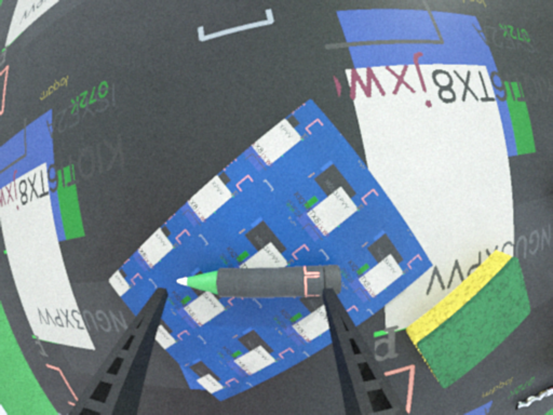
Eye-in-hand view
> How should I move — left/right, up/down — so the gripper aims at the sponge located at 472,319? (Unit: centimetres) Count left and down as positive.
(-14.3, +4.0)
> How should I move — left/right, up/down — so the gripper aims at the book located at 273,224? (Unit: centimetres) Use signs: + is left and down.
(-1.5, -0.9)
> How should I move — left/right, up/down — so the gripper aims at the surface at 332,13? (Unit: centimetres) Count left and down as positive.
(-5.7, -13.9)
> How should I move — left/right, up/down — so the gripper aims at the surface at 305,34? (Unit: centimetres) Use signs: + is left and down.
(-3.8, -12.1)
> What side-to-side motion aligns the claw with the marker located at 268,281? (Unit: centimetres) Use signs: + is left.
-1.1
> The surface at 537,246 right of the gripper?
Yes.
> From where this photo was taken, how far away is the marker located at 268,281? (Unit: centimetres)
13.4
